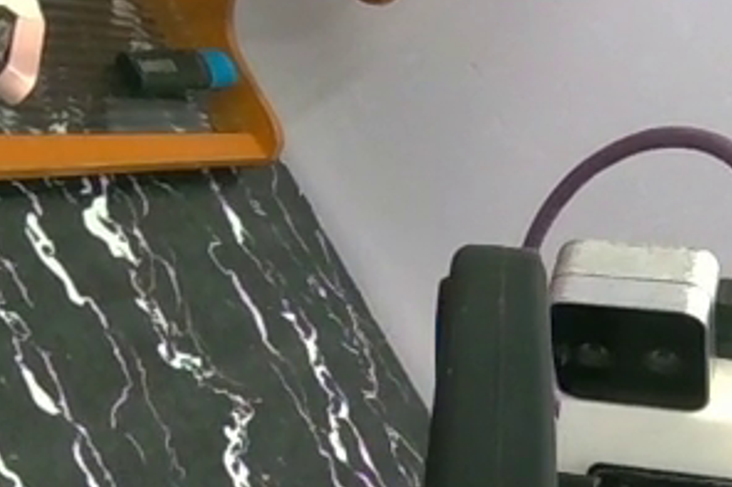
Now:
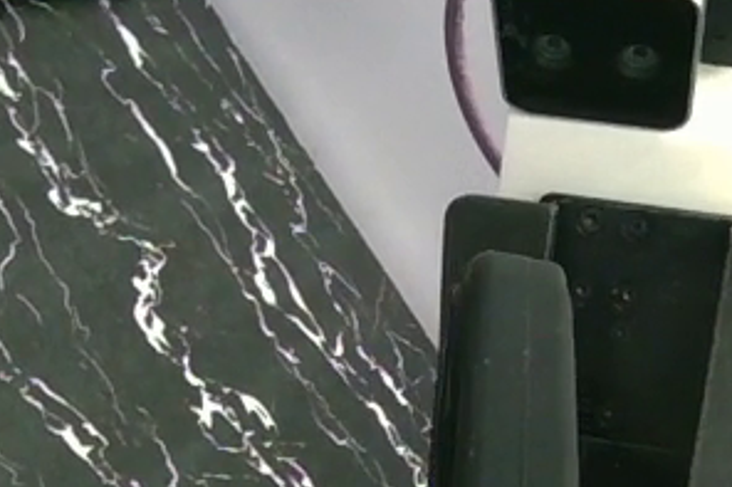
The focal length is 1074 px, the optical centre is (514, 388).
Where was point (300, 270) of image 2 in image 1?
[369, 433]
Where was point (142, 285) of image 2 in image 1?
[231, 434]
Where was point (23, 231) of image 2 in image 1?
[134, 377]
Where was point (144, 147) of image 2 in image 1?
[240, 312]
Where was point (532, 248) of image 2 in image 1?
moved
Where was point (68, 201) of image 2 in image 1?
[173, 355]
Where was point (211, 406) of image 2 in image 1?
out of view
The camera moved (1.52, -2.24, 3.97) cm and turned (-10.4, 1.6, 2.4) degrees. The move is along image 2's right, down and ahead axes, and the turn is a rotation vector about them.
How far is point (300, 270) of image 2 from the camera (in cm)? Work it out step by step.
Match in image 1: (369, 433)
Lens distortion: small
Corrected for the turn = (369, 433) rotated by (10.4, -1.6, -2.4) degrees = (335, 244)
Shift in x = 335 − 300 = 35 px
Pixels from centre = 335 − 514 = -179 px
Depth = (focal length × move right − pixels from centre × move ahead) ÷ shift = (1074 × 1.52 − (-179) × 3.97) ÷ 35 = (1632.48 − (-710.63)) ÷ 35 = 2343.11 ÷ 35 = 66.9 cm
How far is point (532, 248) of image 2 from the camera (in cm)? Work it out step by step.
Match in image 1: it moved, so can't triangulate
Depth by eye ≈ 21.8 cm
